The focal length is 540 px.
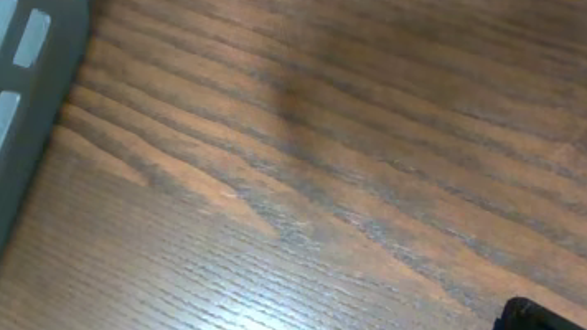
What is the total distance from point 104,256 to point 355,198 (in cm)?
10.8

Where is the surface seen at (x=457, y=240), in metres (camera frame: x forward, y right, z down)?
(0.208, 0.060, 0.028)

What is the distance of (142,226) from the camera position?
0.728 feet

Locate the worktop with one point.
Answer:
[393,91]

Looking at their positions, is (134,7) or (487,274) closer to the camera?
(487,274)

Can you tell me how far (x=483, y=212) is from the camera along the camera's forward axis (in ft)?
0.681

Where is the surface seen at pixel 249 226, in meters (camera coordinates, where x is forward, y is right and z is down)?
(0.217, -0.018, 0.025)

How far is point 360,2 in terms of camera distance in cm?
21.5

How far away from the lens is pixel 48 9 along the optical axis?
178mm

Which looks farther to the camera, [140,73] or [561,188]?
[140,73]

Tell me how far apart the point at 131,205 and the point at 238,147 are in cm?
5.3

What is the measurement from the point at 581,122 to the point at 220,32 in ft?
0.463

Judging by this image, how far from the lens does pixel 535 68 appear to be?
0.207 meters

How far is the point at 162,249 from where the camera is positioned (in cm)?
22.1

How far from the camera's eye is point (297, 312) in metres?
0.213

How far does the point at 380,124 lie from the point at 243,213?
0.065 meters

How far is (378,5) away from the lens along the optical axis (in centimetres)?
21.5

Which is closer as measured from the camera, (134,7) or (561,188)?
(561,188)
